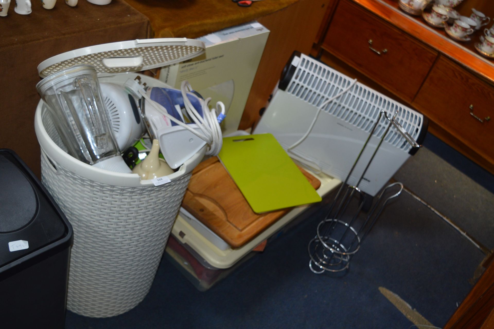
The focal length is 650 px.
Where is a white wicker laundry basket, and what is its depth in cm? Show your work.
Location: (108, 224)
Edges: (40, 101), (135, 304)
Apparent span = √((135 - 40)² + (304 - 101)²) = 224 px
Real span ≈ 51.9 cm
Depth = focal length · real span / apparent span = 650 · 51.9 / 224 = 150.6 cm
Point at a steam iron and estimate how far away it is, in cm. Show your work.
Location: (170, 129)
Edges: (161, 88), (184, 161)
Apparent span = √((184 - 161)² + (161 - 88)²) = 77 px
Real span ≈ 17.9 cm
Depth = focal length · real span / apparent span = 650 · 17.9 / 77 = 151.1 cm
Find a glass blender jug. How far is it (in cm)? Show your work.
Location: (81, 117)
Edges: (59, 72), (111, 170)
Apparent span = √((111 - 59)² + (170 - 72)²) = 111 px
Real span ≈ 24.8 cm
Depth = focal length · real span / apparent span = 650 · 24.8 / 111 = 145.2 cm
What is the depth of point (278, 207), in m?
1.880
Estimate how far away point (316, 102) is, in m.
2.012
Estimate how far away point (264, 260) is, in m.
2.083
